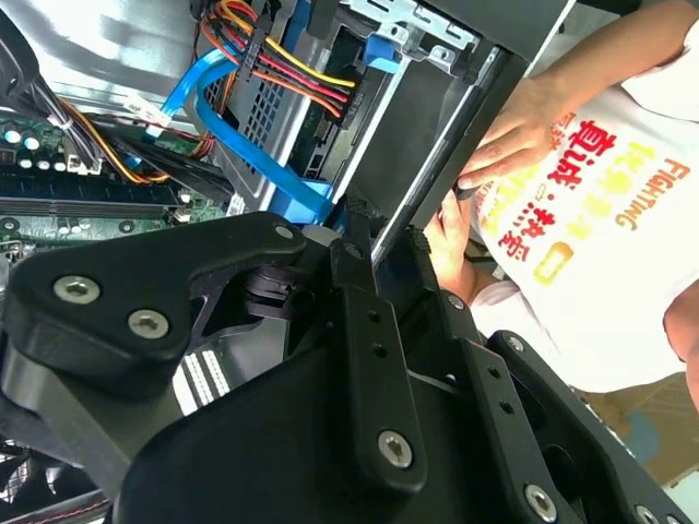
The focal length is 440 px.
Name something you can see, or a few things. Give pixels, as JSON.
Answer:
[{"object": "flat blue disk wire", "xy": [251, 152]}]

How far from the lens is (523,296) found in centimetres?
72.9

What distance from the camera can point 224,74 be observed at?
24.5cm

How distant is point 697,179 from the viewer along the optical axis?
530 millimetres

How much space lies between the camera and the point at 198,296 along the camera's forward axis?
0.278 ft

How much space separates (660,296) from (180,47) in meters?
0.62

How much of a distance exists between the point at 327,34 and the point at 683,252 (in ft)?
1.91

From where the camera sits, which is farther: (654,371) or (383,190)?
(654,371)

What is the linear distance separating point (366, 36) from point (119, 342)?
0.17 meters

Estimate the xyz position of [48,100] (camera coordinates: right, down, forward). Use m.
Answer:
(-0.144, -0.077, 0.206)

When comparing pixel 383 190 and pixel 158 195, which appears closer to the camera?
pixel 383 190

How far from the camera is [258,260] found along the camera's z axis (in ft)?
0.33

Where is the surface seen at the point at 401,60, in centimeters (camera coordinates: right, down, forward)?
(2.5, -9.4, 20.3)

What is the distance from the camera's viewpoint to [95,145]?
0.24 m

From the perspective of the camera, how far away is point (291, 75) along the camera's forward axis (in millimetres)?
179

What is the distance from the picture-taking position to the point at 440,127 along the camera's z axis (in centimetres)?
23.7

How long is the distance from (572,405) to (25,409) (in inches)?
4.33

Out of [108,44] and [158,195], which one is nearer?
[108,44]
